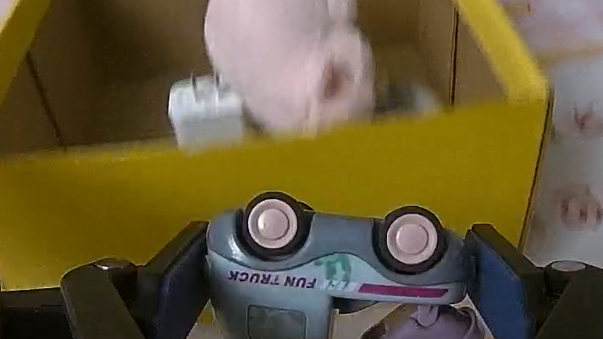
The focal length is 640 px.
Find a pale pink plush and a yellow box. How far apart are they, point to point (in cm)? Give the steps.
Pale pink plush: pixel (282, 37), depth ≈ 30.2 cm
Yellow box: pixel (56, 163), depth ≈ 21.3 cm
Difference across the image ≈ 9.1 cm
Depth difference = 30.2 − 21.3 = 8.9 cm
Total distance = √(difference across the image² + depth difference²) = √(9.1² + 8.9²) = 12.7 cm
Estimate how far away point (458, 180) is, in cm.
24.0
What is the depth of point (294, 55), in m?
0.299
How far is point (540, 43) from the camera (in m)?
0.460
